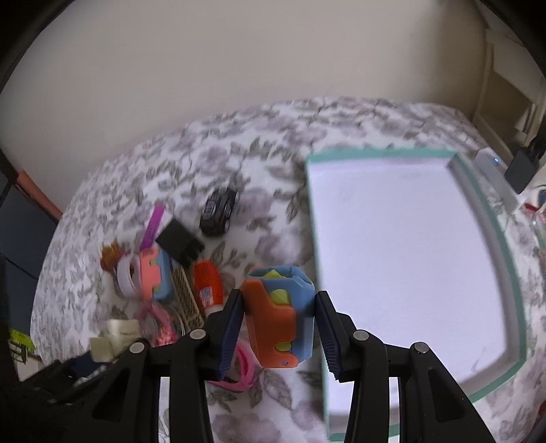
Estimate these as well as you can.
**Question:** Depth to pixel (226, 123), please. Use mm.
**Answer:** 381mm.

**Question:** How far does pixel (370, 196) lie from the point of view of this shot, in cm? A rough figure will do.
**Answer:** 22cm.

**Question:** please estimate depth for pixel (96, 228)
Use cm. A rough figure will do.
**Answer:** 33cm.

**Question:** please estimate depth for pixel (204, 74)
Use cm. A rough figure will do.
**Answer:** 34cm.

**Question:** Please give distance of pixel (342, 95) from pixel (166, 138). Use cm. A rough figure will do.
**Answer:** 43cm.

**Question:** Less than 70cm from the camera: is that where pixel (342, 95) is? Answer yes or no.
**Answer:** Yes.

